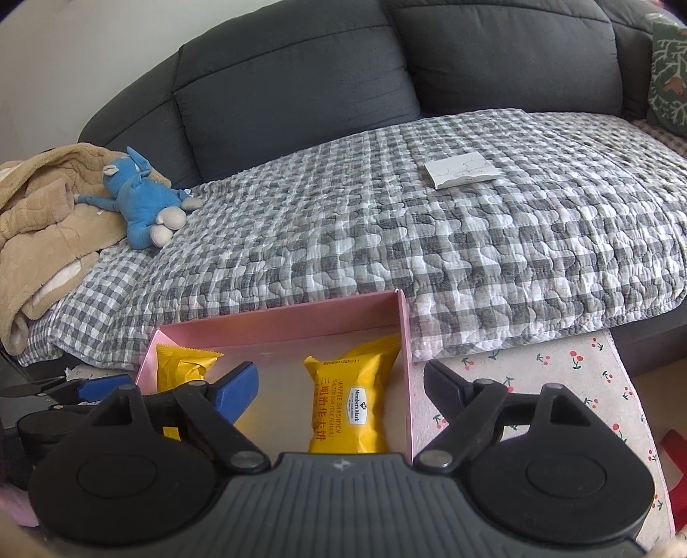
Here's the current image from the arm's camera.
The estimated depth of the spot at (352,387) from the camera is 19 centimetres.
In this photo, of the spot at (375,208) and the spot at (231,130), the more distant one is the spot at (231,130).
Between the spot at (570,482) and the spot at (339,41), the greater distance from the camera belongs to the spot at (339,41).
